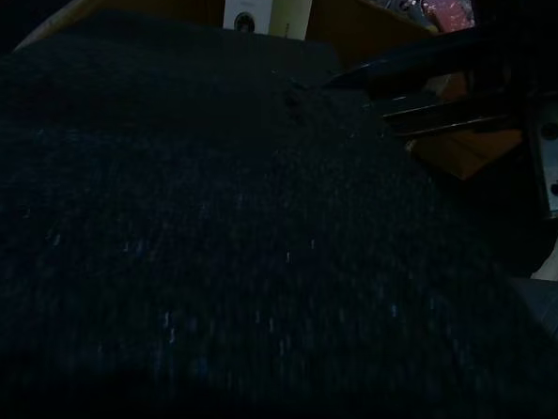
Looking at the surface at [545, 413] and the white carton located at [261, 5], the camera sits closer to the surface at [545, 413].
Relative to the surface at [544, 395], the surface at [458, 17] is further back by 49.2 cm.
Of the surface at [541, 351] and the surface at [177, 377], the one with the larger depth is the surface at [541, 351].
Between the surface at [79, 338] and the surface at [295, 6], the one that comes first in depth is the surface at [79, 338].
